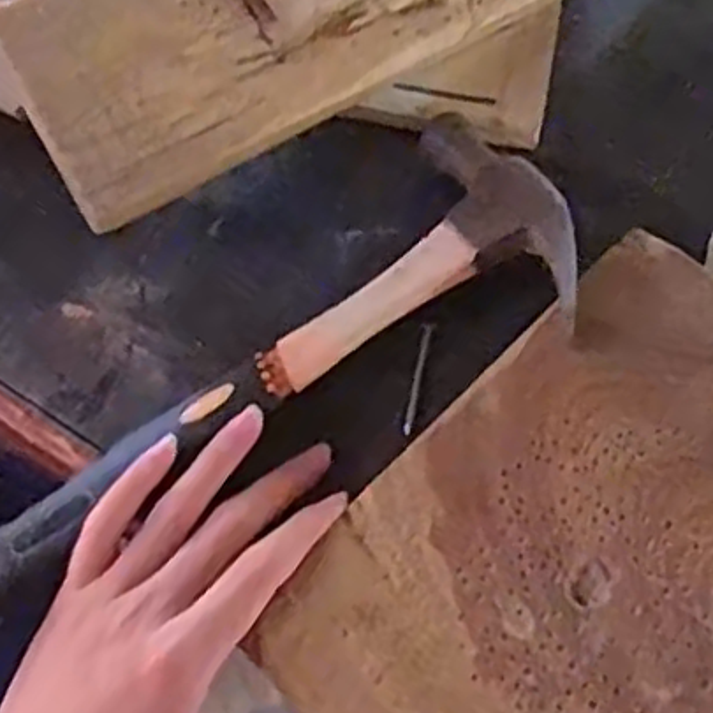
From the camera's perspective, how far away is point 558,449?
1.381ft

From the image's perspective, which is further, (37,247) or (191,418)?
(37,247)

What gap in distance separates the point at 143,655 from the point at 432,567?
115mm

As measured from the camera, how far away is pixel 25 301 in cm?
47.8

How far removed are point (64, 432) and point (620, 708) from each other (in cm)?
26.2

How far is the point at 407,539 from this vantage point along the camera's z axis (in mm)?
410

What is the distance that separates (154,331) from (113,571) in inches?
4.64

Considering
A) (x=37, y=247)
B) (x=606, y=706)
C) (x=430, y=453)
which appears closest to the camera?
(x=606, y=706)

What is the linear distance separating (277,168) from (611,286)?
17.2 cm

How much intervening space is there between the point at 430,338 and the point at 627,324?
8.8cm

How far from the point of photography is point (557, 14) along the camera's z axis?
1.706ft

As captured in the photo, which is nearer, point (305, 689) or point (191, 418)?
point (305, 689)

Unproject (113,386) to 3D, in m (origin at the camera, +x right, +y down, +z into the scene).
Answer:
(-0.111, 0.013, 0.462)

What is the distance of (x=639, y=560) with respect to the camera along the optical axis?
1.312 ft

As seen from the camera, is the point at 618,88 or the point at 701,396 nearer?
the point at 701,396

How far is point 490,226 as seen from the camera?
0.45 m

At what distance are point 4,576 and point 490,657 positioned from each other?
197mm

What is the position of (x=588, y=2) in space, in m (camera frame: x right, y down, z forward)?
(0.127, -0.192, 0.529)

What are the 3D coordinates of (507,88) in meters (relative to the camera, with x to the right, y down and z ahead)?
(0.078, -0.138, 0.507)

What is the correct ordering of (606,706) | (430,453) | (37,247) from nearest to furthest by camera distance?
1. (606,706)
2. (430,453)
3. (37,247)

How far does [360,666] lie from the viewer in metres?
0.39

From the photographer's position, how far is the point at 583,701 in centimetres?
38.3

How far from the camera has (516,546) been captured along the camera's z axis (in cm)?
40.5
